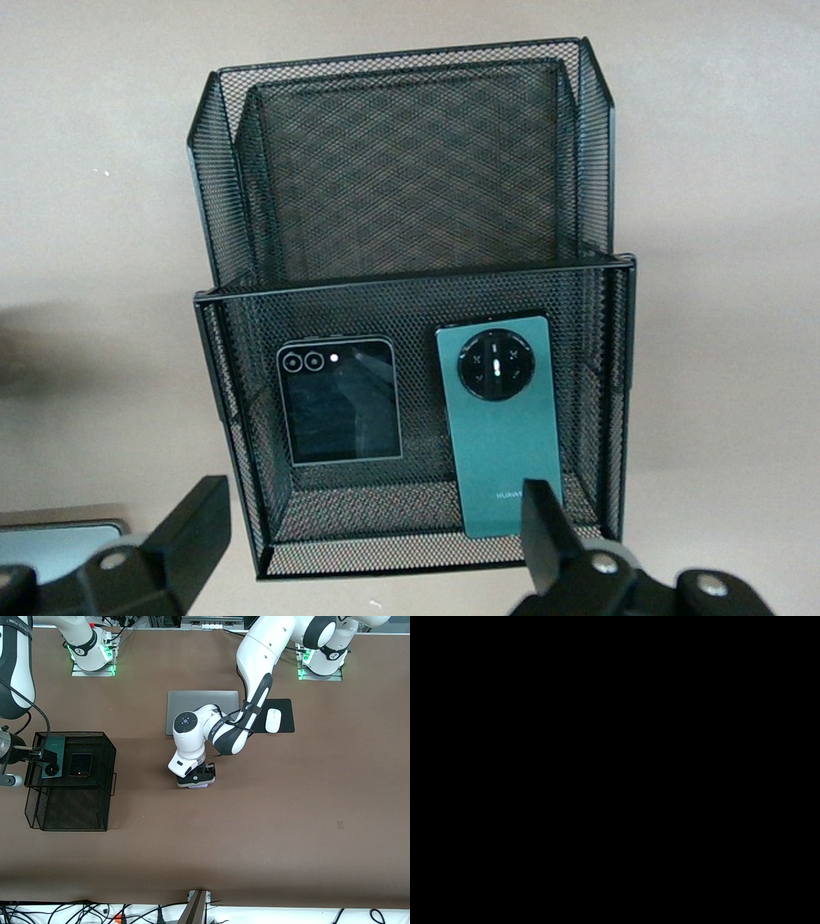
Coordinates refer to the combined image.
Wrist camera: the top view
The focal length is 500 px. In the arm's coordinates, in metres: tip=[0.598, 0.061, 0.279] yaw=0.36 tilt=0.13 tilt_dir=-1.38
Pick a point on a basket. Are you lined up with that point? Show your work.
Basket: pixel (410, 154)
Going straight down, the gripper lands at: (398, 349)
Offset right in the image ≈ 0.007 m
Offset up in the image ≈ 0.124 m
Image right, in the arm's axes = (cos(yaw), sin(yaw)) = (cos(0.36), sin(0.36)) = (0.936, 0.352)
Image up, in the arm's axes = (-sin(yaw), cos(yaw)) = (-0.352, 0.936)
Move = offset right × image right + offset up × image up = 0.007 × (0.936, 0.352) + 0.124 × (-0.352, 0.936) = (-0.037, 0.119) m
Goal = tip + move = (0.598, 0.061) + (-0.037, 0.119) = (0.561, 0.180) m
Length of the move = √((-0.037)² + 0.119²) = 0.125 m
Lined up (within 0.02 m)? 0.125 ≥ 0.02, so no
